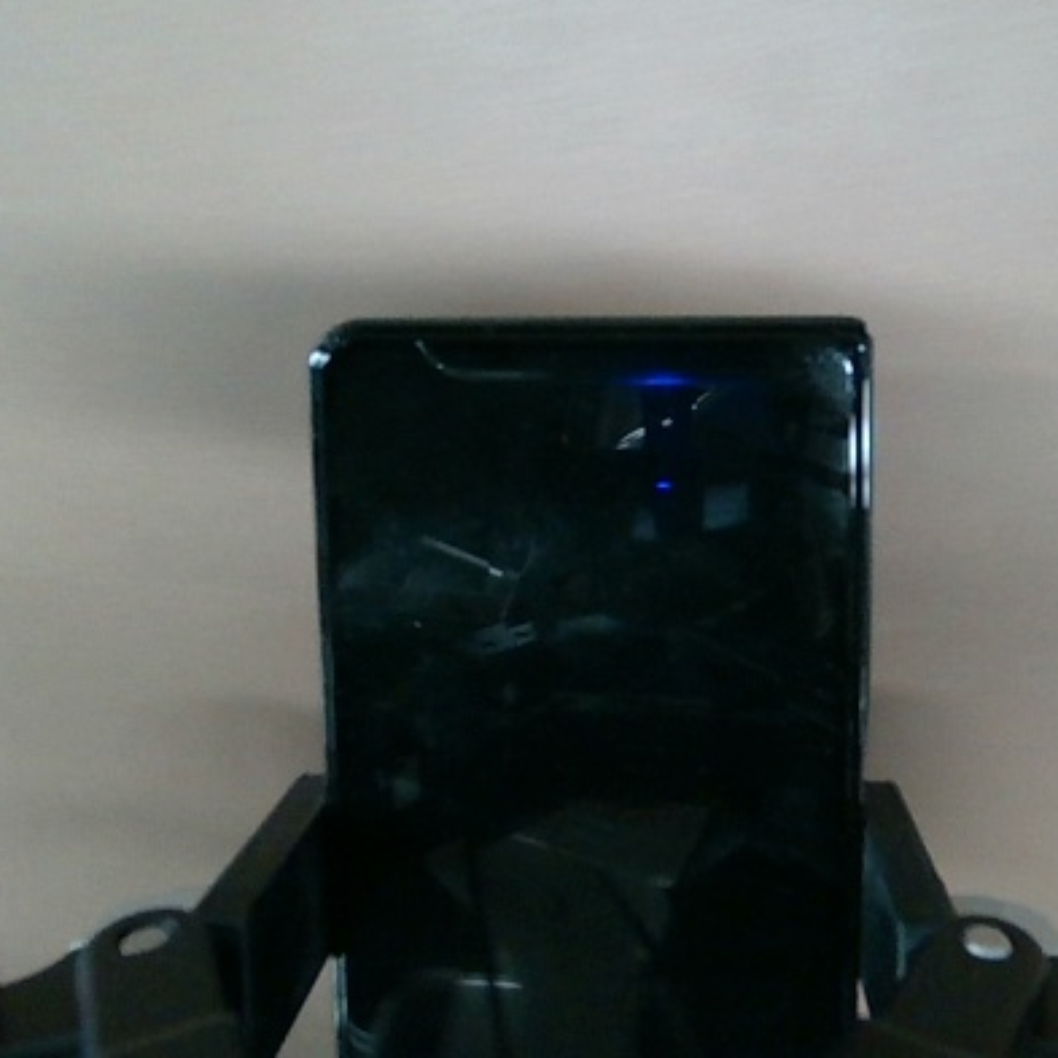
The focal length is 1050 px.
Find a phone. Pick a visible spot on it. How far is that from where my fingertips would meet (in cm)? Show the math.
Where the fingertips would meet: at (597, 818), depth ~ 16.4 cm
Phone: at (596, 526), depth ~ 12.8 cm
Forward = object depth - fingertip depth = 12.8 - 16.4 = -3.6 cm
Right of the fingertips ~ 0.2 cm
Down from the fingertips ~ -5.0 cm
Straight-line distance = sqrt(forward**2 + right**2 + down**2) = sqrt((-3.6)**2 + 0.2**2 + (-5.0)**2) = 6.2 cm
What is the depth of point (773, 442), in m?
0.127
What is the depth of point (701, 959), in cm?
13.3
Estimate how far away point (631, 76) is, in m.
0.164
